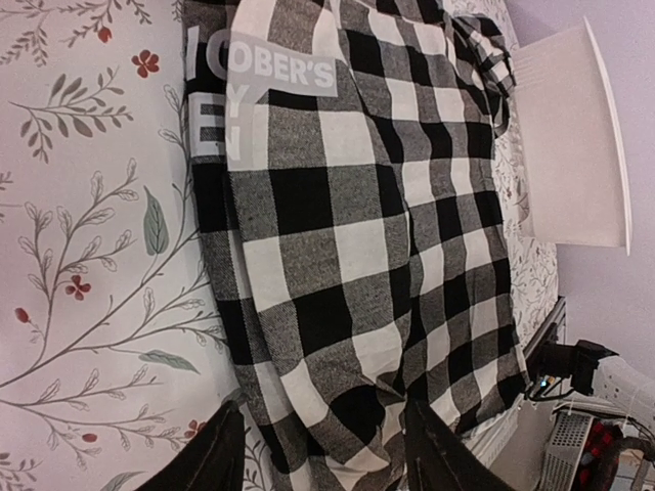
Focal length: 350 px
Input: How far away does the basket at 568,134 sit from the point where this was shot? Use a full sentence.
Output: From the viewpoint of this photo, the basket at 568,134 is 0.382 metres away.
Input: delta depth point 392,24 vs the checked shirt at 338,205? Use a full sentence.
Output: Point 392,24 is more remote from the camera than the checked shirt at 338,205 by 0.079 metres.
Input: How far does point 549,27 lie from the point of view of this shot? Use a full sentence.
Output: The range from the camera to point 549,27 is 0.554 metres.
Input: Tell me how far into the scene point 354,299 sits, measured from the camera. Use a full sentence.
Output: In this image, the depth of point 354,299 is roughly 0.218 metres.
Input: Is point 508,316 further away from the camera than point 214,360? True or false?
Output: true
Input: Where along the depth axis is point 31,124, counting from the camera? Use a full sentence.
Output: The camera sees point 31,124 at a depth of 0.122 metres.
